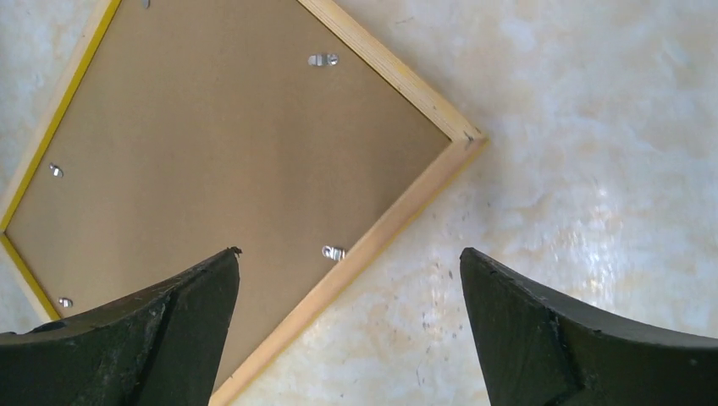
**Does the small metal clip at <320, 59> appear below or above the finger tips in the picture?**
above

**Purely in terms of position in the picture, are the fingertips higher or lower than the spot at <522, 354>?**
higher

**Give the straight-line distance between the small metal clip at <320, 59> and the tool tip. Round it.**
approx 0.18 m

